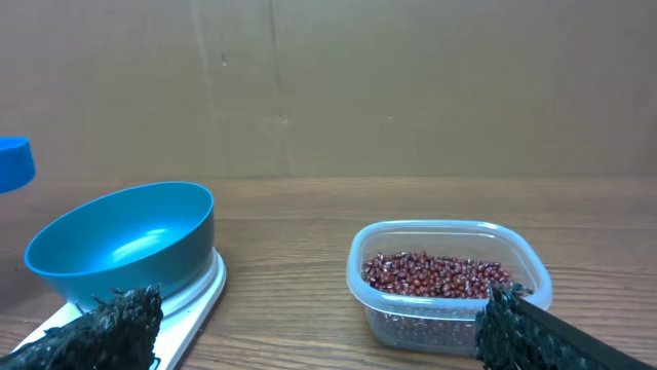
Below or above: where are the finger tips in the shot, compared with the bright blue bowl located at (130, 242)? The finger tips appear below the bright blue bowl located at (130, 242) in the shot.
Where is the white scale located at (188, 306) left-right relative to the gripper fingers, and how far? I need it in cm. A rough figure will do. Something like 14cm left.
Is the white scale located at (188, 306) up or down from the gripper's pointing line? Go down.
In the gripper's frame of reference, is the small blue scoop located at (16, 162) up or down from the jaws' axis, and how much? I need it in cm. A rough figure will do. Go 5cm down.
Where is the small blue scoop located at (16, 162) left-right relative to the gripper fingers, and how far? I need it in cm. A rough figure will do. Something like 33cm left.
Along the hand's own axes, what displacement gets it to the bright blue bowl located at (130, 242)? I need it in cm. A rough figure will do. It's 23cm left, 16cm down and 26cm forward.
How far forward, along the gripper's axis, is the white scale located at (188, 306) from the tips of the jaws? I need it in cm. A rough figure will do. About 17cm.
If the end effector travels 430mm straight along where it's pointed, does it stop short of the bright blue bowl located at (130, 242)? No
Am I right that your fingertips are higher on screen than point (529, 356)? Yes.
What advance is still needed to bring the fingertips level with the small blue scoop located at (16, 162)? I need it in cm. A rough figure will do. Around 25cm to go.
